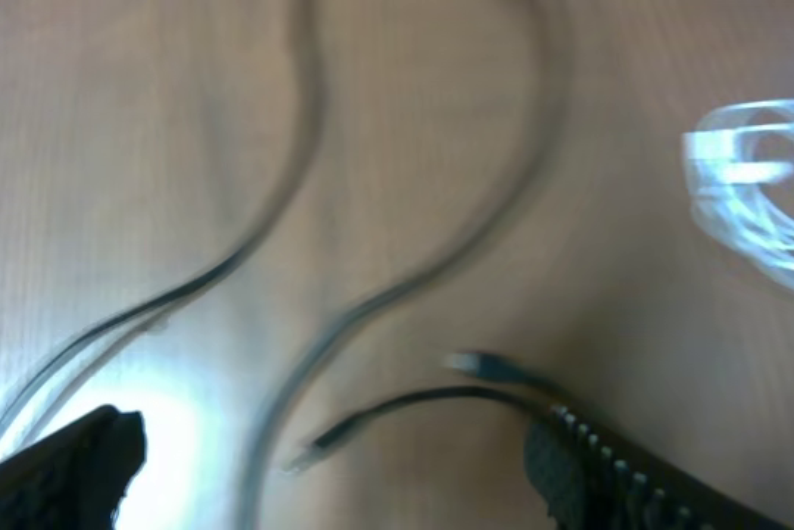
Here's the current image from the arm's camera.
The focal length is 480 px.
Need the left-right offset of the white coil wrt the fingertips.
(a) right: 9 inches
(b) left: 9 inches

(a) right: 9 inches

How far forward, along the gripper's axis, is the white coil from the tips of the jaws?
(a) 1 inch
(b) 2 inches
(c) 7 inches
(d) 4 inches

(c) 7 inches

